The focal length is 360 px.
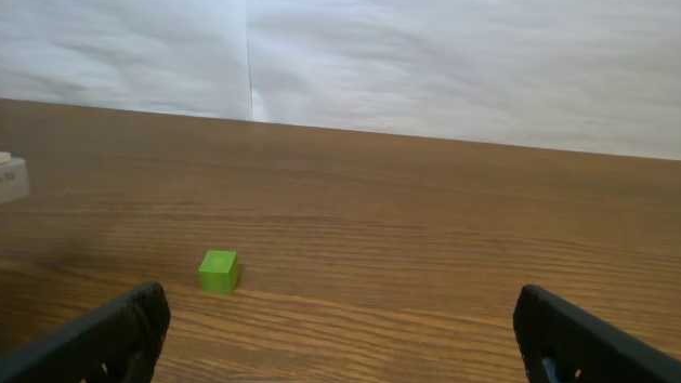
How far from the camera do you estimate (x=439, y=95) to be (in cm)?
59.7

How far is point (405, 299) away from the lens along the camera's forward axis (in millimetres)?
317

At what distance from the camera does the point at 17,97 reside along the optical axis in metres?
0.693

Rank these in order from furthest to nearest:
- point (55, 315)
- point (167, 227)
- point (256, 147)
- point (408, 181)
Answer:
point (256, 147), point (408, 181), point (167, 227), point (55, 315)

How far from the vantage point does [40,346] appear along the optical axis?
66mm

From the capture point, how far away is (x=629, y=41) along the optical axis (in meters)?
0.522

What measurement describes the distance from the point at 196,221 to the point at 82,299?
0.431 feet

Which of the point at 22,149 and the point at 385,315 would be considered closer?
the point at 385,315

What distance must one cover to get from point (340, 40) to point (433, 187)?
28.0 cm

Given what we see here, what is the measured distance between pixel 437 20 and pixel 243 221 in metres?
0.413

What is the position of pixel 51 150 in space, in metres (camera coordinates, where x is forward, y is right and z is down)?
(0.523, -0.431, -0.060)

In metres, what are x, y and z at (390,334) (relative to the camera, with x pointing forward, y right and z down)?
(0.285, 0.040, 0.116)

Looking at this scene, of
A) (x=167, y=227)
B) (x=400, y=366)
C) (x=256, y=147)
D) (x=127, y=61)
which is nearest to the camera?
(x=400, y=366)

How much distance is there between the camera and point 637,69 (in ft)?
1.773

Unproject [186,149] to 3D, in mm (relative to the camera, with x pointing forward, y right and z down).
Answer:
(548, -238, -64)

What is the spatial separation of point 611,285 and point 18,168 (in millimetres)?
499

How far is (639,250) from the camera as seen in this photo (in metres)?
0.394

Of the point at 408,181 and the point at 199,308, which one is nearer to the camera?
the point at 199,308

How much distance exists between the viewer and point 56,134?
1.878 ft

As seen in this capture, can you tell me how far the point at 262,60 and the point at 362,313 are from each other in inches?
18.31

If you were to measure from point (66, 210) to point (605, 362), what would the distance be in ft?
1.639

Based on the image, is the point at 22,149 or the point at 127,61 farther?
the point at 127,61

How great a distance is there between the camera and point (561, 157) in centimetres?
59.0
